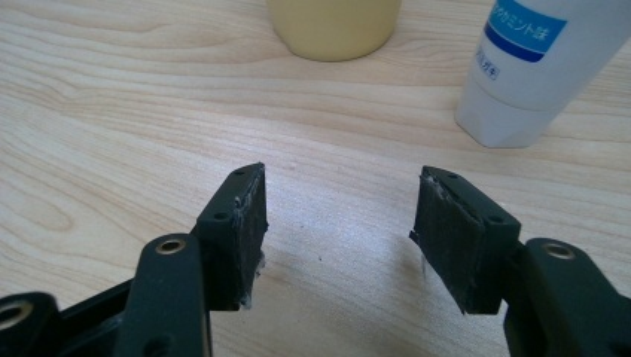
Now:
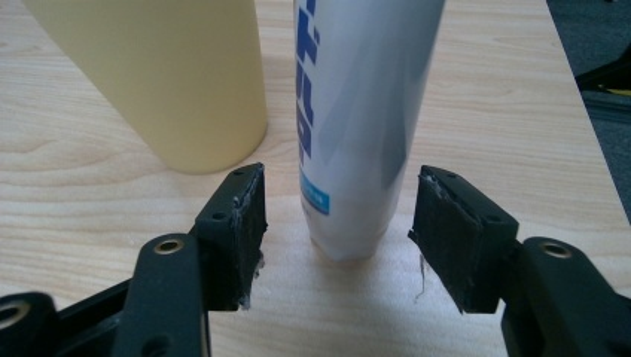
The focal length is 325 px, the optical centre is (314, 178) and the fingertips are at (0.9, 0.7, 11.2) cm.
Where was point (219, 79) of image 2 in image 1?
out of view
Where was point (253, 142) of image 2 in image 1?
[381, 37]
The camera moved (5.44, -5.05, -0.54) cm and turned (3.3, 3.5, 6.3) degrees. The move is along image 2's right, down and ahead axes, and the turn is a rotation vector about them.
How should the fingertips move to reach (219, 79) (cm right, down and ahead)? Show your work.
Match in image 1: out of view, so can't triangulate
Estimated depth ≈ 13.6 cm
Right of the camera = (x - centre x) × depth / focal length = (219 - 314) × 13.6 / 325 = -4.0 cm
Down from the camera = (y - centre y) × depth / focal length = (79 - 178) × 13.6 / 325 = -4.1 cm
Offset = (right, down, depth) - fingertips = (-4.0, -4.1, 13.6) - (0.9, 0.7, 11.2) = (-4.9, -4.8, 2.4) cm
Is that point where the fingertips would close? no
